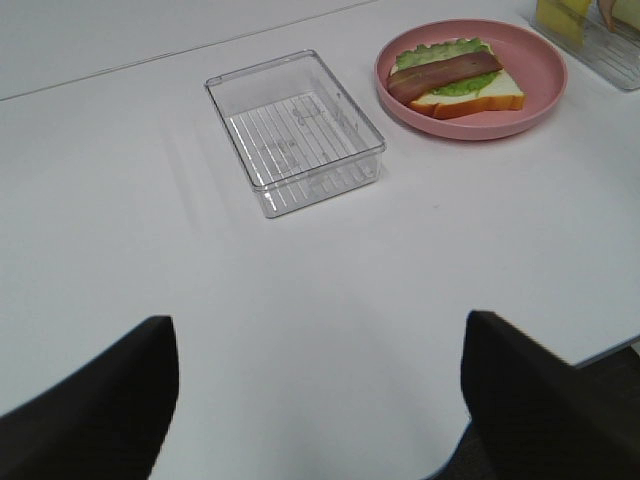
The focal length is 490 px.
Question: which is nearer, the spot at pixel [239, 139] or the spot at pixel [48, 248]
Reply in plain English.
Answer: The spot at pixel [48, 248] is nearer the lens.

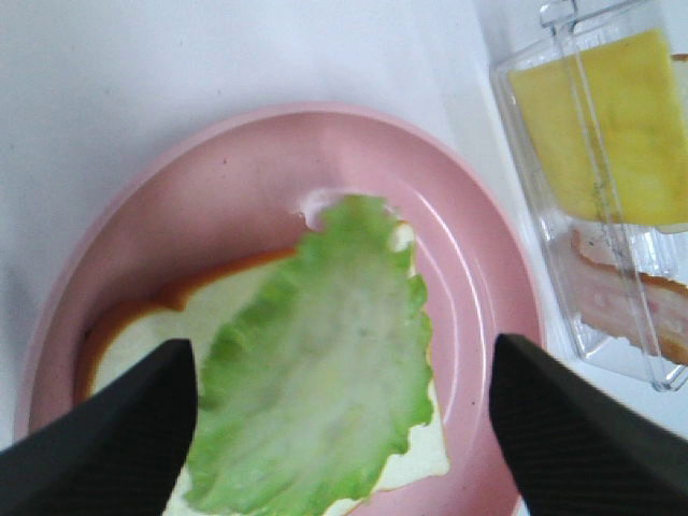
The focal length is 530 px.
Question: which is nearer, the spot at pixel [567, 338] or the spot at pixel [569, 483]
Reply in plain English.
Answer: The spot at pixel [569, 483] is nearer the lens.

